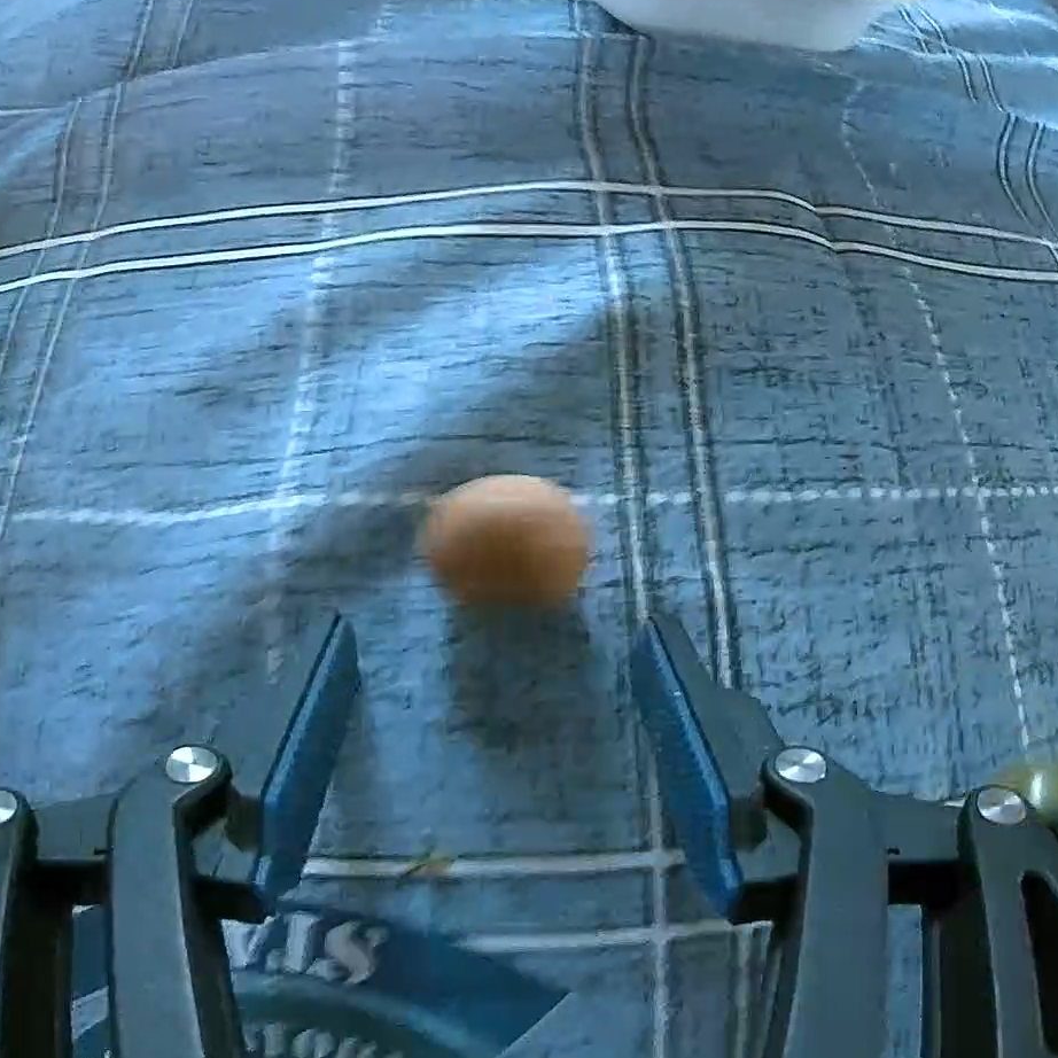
Operator: which direction does the blue checked cloth located at [848, 383] need to be dragged to reach the brown oval fruit located at [504, 536], right or left?
Robot: left
Operator: Is the measured width of the brown oval fruit located at [504, 536] above 0.012 m? Answer yes or no.
Robot: yes
